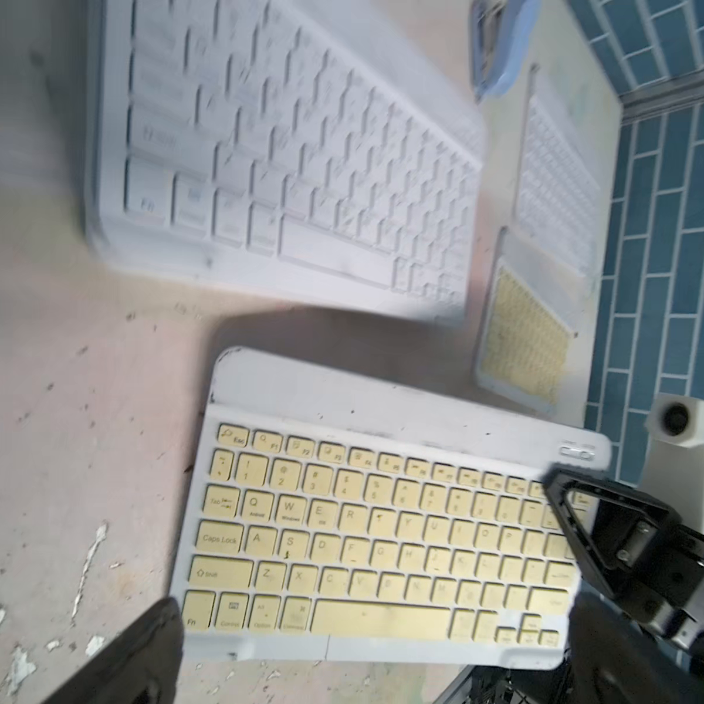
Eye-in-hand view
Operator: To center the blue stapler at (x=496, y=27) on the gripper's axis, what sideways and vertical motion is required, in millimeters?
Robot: It's 93 mm right and 175 mm up in the gripper's frame.
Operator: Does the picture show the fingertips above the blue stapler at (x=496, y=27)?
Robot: No.
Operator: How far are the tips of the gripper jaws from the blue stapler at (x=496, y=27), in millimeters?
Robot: I'd put it at 380 mm.
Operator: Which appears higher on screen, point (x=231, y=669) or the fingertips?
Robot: The fingertips are higher in the photo.
